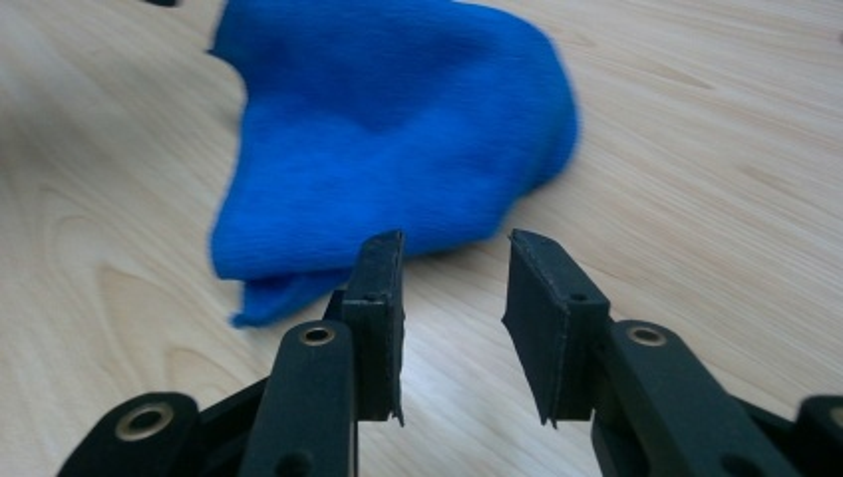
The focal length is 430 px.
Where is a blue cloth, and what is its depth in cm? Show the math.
Location: (410, 114)
Edge pixels: (237, 162), (563, 162)
Apparent size = 563 - 237 = 326 px
Real size ≈ 14.4 cm
Distance from the camera = focal length * real size / apparent size = 430 * 14.4 / 326 = 19.0 cm
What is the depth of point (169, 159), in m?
0.22
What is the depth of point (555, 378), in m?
0.08
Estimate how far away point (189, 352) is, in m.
0.15
